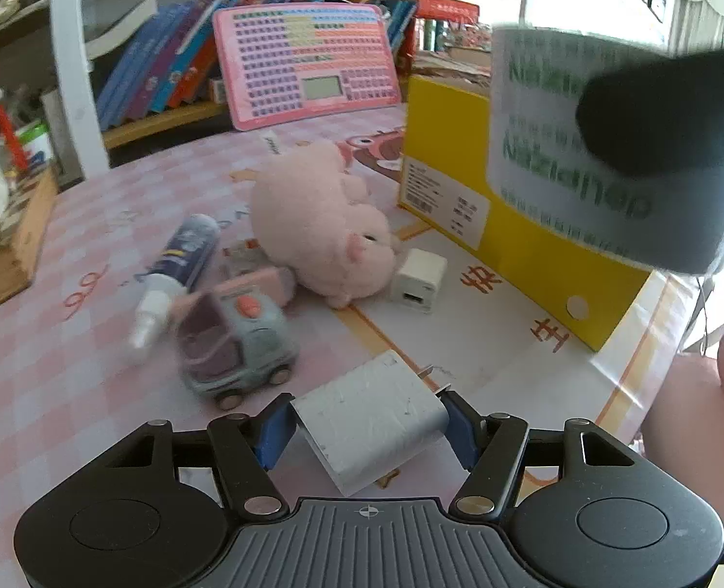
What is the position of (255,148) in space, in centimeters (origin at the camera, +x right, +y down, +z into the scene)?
(-13.5, -18.5, 42.0)

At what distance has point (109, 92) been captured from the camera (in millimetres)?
393

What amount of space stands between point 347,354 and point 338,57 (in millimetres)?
540

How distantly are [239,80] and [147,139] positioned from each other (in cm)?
17.6

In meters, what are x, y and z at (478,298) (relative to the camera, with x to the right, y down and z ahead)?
(0.077, 0.003, 0.233)

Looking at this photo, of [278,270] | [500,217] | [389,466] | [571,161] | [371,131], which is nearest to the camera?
[571,161]

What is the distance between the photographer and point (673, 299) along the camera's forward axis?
24.7 centimetres

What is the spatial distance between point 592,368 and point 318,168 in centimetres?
21.1

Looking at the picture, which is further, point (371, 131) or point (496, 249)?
point (371, 131)

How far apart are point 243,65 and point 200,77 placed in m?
0.090

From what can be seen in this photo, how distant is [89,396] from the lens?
16.2cm

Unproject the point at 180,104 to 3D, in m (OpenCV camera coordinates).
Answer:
(-0.301, -0.317, 0.487)

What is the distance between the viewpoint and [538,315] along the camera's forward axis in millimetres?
224

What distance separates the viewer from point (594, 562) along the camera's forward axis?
3.7cm

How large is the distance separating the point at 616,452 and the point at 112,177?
54.3 cm

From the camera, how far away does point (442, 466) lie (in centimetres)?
15.0

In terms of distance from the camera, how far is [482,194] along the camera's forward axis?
0.237m

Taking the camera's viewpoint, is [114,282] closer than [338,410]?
No

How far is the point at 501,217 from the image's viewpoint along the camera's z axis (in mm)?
231

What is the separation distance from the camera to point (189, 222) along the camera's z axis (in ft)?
0.766

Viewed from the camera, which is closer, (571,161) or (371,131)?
(571,161)

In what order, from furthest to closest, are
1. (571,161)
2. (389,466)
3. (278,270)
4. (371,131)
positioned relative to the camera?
(371,131) > (278,270) > (389,466) > (571,161)

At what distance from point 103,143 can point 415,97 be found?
0.438 meters
